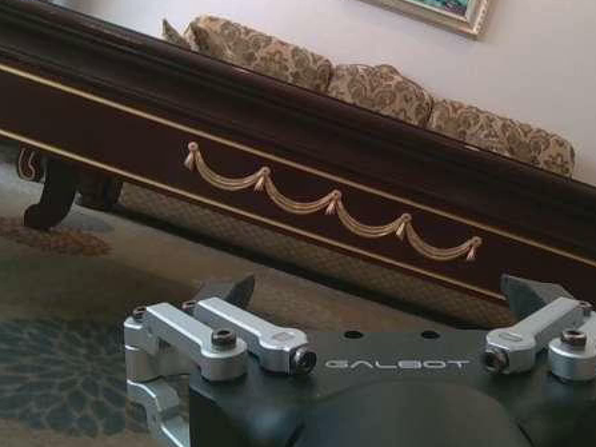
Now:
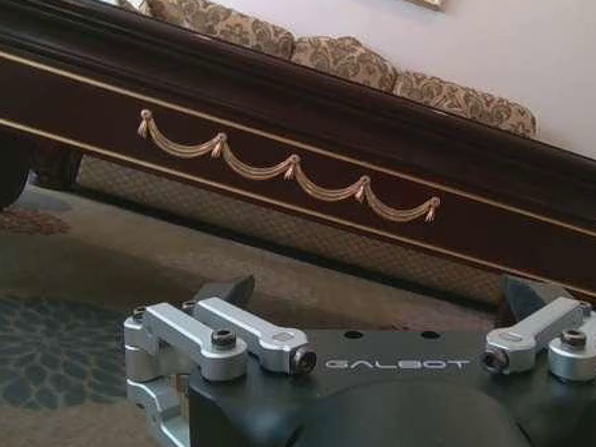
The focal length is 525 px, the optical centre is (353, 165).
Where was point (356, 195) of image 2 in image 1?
[397, 232]
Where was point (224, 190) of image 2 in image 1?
[265, 223]
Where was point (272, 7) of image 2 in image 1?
[312, 35]
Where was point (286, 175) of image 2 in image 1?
[327, 210]
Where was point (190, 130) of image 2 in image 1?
[233, 163]
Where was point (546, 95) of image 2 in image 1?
[585, 126]
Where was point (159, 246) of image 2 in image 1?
[195, 270]
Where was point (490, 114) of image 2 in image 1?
[527, 144]
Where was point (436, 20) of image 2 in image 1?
[474, 49]
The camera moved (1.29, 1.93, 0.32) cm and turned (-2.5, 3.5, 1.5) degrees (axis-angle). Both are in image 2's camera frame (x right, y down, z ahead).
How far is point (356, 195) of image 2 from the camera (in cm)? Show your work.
Same point in image 1: (397, 232)
Lens distortion: small
With the camera's turn undone = (397, 232) rotated by (2.5, -3.5, -1.5) degrees = (366, 208)
Parallax in y = 208 - 195 = 13 px
Pixels from centre = 208 - 165 = 43 px
Depth = (focal length · move down - pixels from centre · move ahead) / parallax = (525 · 1.93 - 43 · 0.32) / 13 = (1013.25 - 13.76) / 13 = 999.49 / 13 = 76.9 cm
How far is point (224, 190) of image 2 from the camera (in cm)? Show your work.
Same point in image 1: (265, 223)
Lens distortion: small
With the camera's turn undone = (265, 223) rotated by (2.5, -3.5, -1.5) degrees = (233, 203)
Parallax in y = 203 - 190 = 13 px
Pixels from centre = 203 - 165 = 38 px
Depth = (focal length · move down - pixels from centre · move ahead) / parallax = (525 · 1.93 - 38 · 0.32) / 13 = (1013.25 - 12.16) / 13 = 1001.09 / 13 = 77.0 cm
